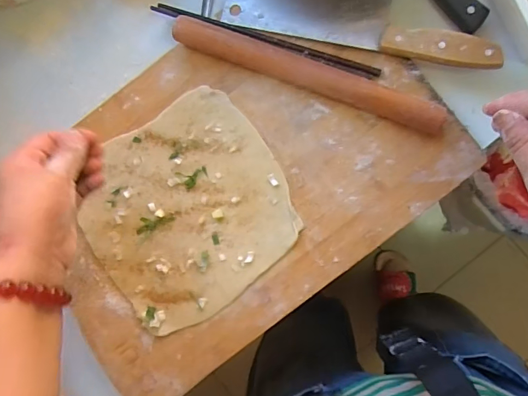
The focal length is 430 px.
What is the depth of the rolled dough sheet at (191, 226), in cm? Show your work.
Opposite edges: (100, 264), (270, 150)
Real size ≈ 21.2 cm
Size in pixels = √((270 − 100)² + (264 − 150)²) = 205 px
Distance from the camera = focal length × real size ÷ size in pixels = 430 × 21.2 ÷ 205 = 44.5 cm
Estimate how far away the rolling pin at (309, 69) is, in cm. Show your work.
Opposite edges: (174, 26), (445, 123)
Real size ≈ 28.8 cm
Size in pixels = √((445 − 174)² + (123 − 26)²) = 288 px
Distance from the camera = focal length × real size ÷ size in pixels = 430 × 28.8 ÷ 288 = 43.0 cm
